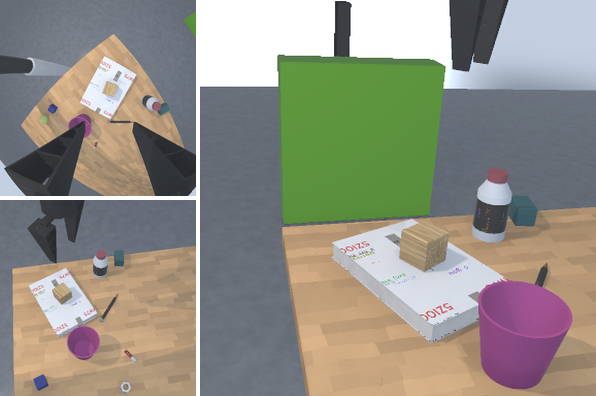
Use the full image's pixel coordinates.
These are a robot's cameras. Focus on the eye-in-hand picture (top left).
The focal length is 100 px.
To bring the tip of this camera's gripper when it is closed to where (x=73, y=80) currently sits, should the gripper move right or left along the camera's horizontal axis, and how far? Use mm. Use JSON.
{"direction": "left", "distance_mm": 118}

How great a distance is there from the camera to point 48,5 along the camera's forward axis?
1.036 metres

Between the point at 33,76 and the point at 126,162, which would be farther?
the point at 33,76

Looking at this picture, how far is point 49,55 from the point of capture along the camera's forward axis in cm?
119.6

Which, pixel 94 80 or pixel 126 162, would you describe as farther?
pixel 126 162

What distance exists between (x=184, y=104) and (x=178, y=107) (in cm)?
12.2

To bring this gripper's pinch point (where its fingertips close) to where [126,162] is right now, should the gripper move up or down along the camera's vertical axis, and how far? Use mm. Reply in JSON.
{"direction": "down", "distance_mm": 314}

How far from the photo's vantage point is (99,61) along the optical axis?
1.292 ft

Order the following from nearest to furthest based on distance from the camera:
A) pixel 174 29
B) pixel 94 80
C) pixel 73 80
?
pixel 94 80, pixel 73 80, pixel 174 29

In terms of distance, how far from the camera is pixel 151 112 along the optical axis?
0.413 m

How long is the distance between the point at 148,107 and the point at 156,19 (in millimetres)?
1445

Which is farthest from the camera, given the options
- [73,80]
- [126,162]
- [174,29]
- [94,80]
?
[174,29]

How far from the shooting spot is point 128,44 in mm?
1088

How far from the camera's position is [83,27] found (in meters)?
1.091

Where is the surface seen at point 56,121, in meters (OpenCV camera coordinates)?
(-0.203, 0.115, 0.463)

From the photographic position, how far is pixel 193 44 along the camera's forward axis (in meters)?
0.949

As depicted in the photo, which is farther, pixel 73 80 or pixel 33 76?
pixel 33 76

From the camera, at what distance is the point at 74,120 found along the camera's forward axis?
0.413m

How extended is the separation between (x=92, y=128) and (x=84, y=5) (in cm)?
155.0

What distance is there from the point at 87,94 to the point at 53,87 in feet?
0.550

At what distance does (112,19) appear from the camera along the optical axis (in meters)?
1.037

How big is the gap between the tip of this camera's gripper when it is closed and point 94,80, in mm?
267

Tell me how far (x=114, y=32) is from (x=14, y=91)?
1.801m

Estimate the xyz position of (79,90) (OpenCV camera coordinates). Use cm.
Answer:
(-7.6, -3.3, 42.3)

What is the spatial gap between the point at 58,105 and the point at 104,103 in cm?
21.2

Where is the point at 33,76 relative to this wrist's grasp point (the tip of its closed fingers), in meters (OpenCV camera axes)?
(-0.962, -0.350, 1.128)

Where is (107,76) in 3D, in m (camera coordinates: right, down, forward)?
(0.034, -0.080, 0.379)
